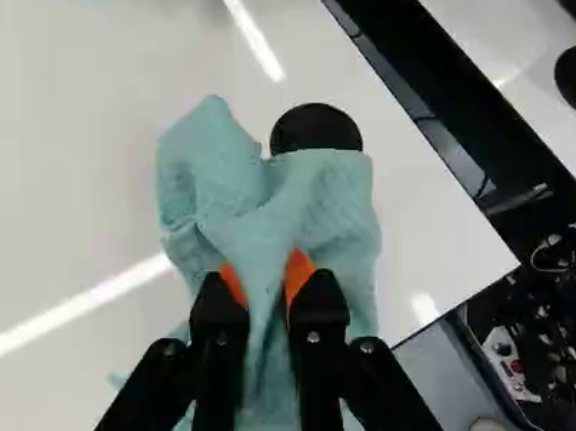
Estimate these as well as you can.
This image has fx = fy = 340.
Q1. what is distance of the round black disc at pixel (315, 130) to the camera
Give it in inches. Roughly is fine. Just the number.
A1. 13

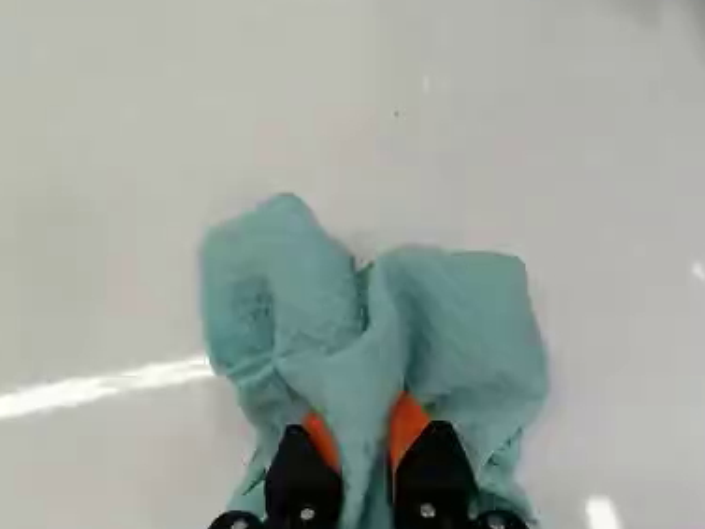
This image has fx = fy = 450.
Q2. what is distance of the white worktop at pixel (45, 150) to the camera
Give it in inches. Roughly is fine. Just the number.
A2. 10

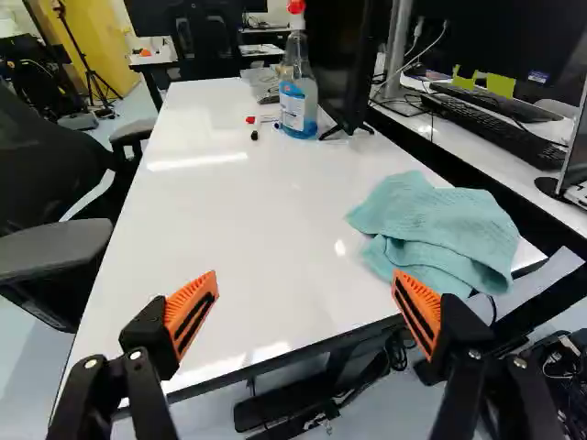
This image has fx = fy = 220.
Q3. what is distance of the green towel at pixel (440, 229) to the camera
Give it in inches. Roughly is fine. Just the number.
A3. 11

